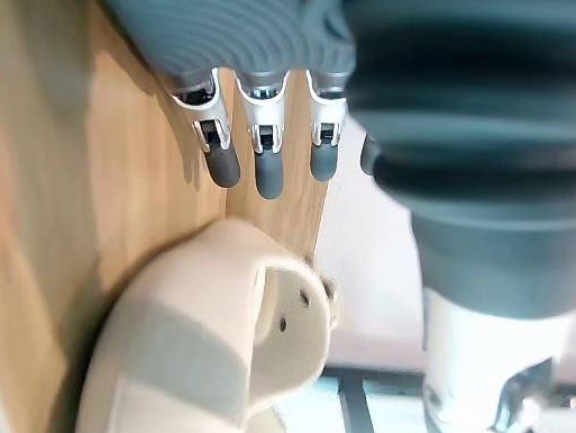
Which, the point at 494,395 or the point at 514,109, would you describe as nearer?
the point at 514,109

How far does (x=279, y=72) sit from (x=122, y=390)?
0.246 feet

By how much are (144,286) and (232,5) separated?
75 millimetres

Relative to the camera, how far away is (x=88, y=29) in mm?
61

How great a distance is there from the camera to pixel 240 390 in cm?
8.7

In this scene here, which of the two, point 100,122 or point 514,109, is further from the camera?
point 100,122

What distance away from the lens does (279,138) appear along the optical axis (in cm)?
12.9

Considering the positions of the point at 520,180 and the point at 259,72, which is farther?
the point at 259,72

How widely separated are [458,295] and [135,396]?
0.221ft

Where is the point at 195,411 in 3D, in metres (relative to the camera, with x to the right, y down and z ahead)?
(-0.021, 0.044, 0.073)

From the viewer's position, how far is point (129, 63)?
7.5cm

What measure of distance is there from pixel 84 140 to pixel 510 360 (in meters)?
0.089

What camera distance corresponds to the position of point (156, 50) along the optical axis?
67 mm

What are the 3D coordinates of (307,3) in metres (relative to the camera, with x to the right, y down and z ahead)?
(0.003, -0.031, 0.051)

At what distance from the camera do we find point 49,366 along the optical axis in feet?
0.206

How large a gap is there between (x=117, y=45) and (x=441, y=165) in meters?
0.066

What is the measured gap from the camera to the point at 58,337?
6.4 centimetres

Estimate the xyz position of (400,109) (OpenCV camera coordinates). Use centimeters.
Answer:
(1.7, -1.6, 5.2)

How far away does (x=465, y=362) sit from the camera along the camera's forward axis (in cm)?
6.5

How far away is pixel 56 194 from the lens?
0.196 feet

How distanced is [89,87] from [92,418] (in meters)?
0.066
